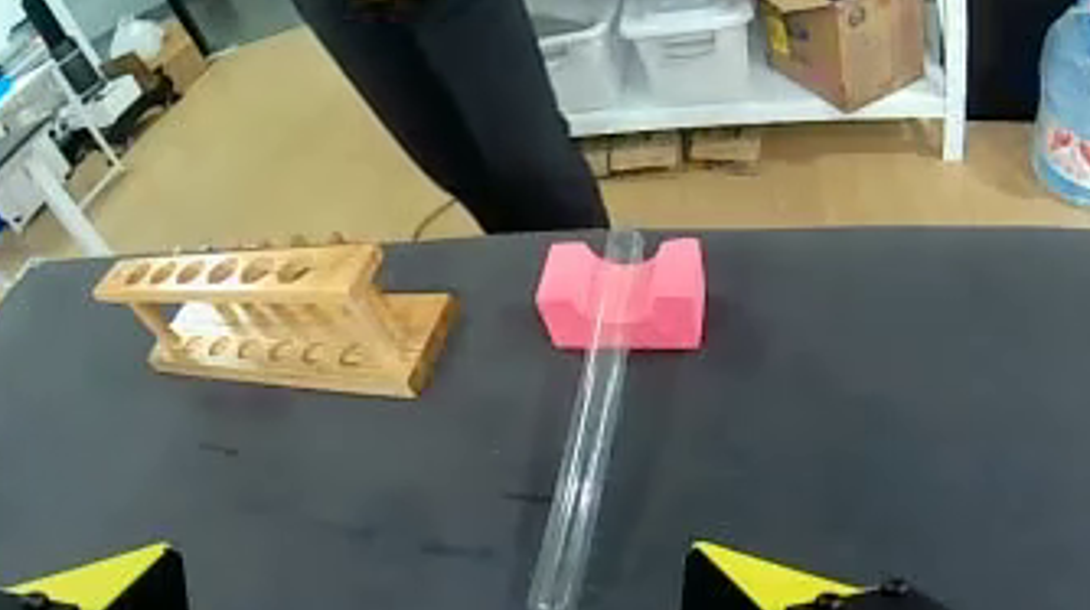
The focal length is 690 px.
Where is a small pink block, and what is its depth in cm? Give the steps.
Position in the image: (654, 301)
Edge pixels: (540, 293), (703, 293)
Span in pixels = 703 - 540 = 163 px
Actual span: about 8.2 cm
Depth = focal length * actual span / span in pixels = 690 * 8.2 / 163 = 34.7 cm
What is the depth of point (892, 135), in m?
1.41
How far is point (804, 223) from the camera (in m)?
1.35
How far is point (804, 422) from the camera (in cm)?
28.2
